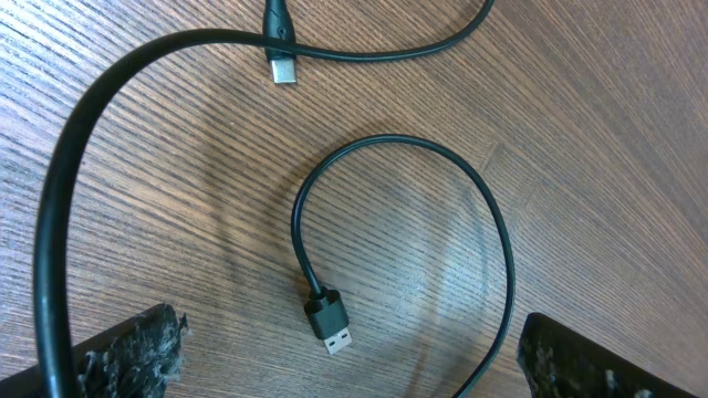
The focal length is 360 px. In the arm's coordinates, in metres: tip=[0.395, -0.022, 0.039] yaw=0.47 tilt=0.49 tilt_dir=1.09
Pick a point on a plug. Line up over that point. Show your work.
Plug: pixel (325, 311)
Where the gripper would land: (302, 266)
Offset right in the image ~ 0.008 m
Offset up in the image ~ -0.019 m
Image right, in the arm's axes = (cos(yaw), sin(yaw)) = (cos(0.47), sin(0.47)) = (0.892, 0.453)
Image up, in the arm's axes = (-sin(yaw), cos(yaw)) = (-0.453, 0.892)
Move = offset right * image right + offset up * image up = 0.008 * (0.892, 0.453) + (-0.019) * (-0.453, 0.892) = (0.016, -0.013) m
New position = tip + move = (0.395, -0.022) + (0.016, -0.013) = (0.411, -0.035) m
Length of the move = sqrt(0.016**2 + (-0.013)**2) = 0.021 m
Lined up before the move (within 0.02 m)? 0.021 >= 0.02, so no
